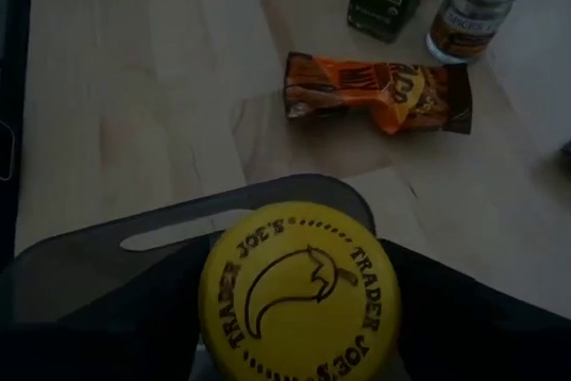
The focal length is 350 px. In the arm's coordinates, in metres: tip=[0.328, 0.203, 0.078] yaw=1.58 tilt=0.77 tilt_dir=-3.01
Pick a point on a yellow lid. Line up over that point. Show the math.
Yellow lid: pixel (299, 291)
Going straight down, the gripper lands at: (296, 250)
Offset right in the image ≈ 0.001 m
Offset up in the image ≈ -0.016 m
Image right, in the arm's axes = (cos(yaw), sin(yaw)) = (cos(1.58), sin(1.58)) = (-0.009, 1.000)
Image up, in the arm's axes = (-sin(yaw), cos(yaw)) = (-1.000, -0.009)
Move = offset right × image right + offset up × image up = 0.001 × (-0.009, 1.000) + (-0.016) × (-1.000, -0.009) = (0.016, 0.001) m
New position = tip + move = (0.328, 0.203) + (0.016, 0.001) = (0.344, 0.204) m
Length of the move = √(0.016² + 0.001²) = 0.016 m
Lined up before moving (within 0.02 m)? 0.016 < 0.02, so yes
